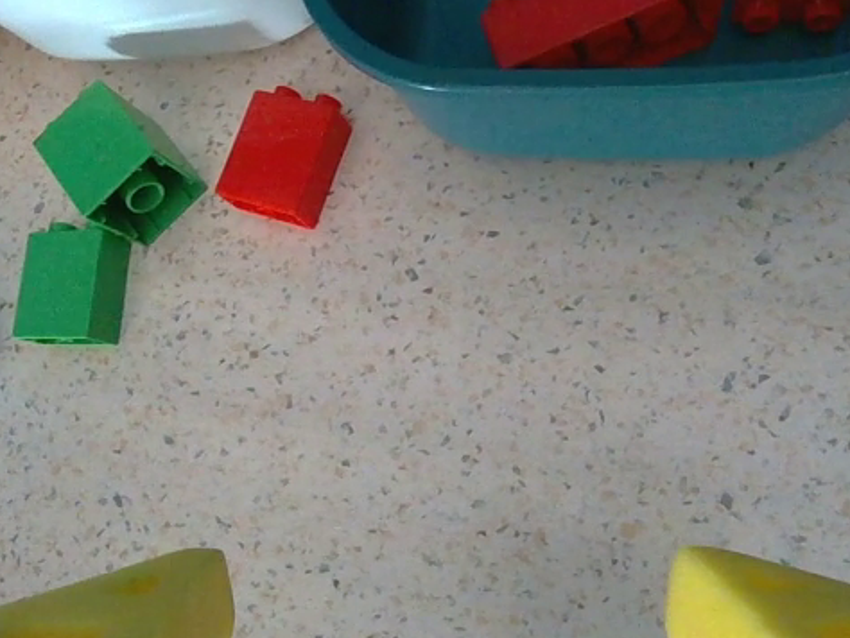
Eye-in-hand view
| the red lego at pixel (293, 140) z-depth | 23 cm. |
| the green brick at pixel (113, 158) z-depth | 22 cm. |
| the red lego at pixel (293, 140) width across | 3 cm. |
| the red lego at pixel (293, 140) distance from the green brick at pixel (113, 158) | 6 cm. |
